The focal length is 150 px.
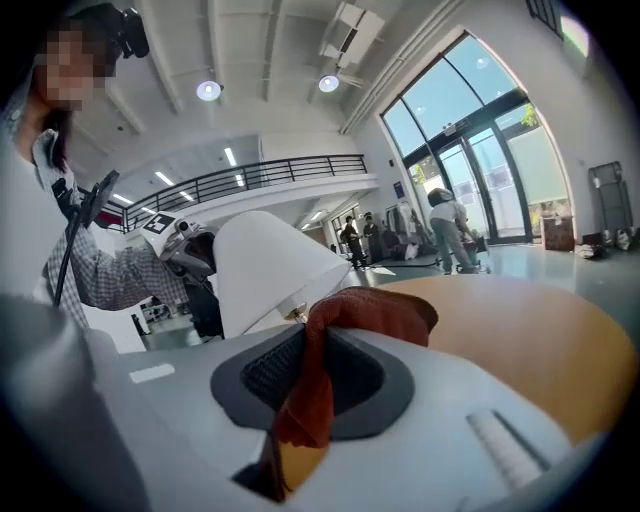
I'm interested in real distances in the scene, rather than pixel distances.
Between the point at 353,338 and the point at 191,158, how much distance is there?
523.7 cm

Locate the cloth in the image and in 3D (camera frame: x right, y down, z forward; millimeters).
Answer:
(359, 310), at (29, 42, 100)

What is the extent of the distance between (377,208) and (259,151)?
3762mm

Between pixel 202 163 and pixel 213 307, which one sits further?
pixel 202 163

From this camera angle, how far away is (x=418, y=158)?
2.85 meters

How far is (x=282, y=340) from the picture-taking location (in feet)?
0.26

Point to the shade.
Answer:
(265, 265)

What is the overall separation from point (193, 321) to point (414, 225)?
4.49 metres

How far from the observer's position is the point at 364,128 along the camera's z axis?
360.1 centimetres

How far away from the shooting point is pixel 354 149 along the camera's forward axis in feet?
13.52

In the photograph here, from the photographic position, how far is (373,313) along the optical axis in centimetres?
10.2

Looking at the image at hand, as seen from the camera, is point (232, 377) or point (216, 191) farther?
point (216, 191)

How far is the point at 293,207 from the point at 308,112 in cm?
309.1

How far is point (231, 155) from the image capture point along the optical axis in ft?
11.17

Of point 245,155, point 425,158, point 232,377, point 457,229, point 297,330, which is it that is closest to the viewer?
point 232,377

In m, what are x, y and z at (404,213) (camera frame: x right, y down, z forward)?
(2.030, -0.892, 3.229)

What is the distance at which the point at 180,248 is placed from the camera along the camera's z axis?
0.21 m

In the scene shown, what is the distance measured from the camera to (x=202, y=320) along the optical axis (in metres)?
1.54

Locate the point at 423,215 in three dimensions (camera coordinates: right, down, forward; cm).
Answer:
(261.4, -89.1, 326.4)
